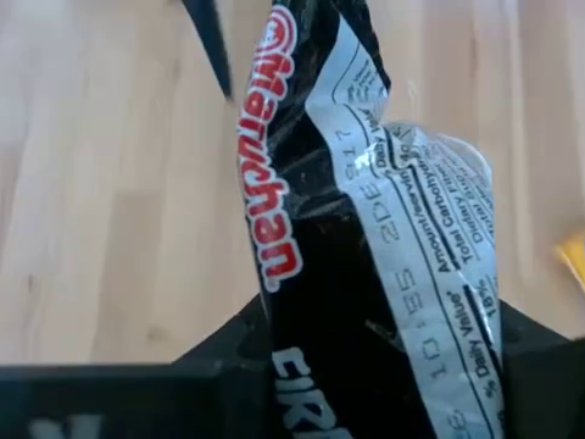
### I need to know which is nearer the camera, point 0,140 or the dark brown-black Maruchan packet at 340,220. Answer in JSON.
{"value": "dark brown-black Maruchan packet at 340,220"}

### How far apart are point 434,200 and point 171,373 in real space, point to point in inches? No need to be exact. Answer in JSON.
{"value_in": 2}

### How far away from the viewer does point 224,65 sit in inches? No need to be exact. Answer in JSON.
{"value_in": 8}

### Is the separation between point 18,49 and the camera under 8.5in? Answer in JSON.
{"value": false}

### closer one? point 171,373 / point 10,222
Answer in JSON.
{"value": "point 171,373"}

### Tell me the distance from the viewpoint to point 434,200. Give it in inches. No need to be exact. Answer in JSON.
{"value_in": 3}

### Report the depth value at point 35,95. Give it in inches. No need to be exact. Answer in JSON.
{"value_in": 15}

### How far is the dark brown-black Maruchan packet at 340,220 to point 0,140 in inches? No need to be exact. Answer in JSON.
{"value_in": 17}

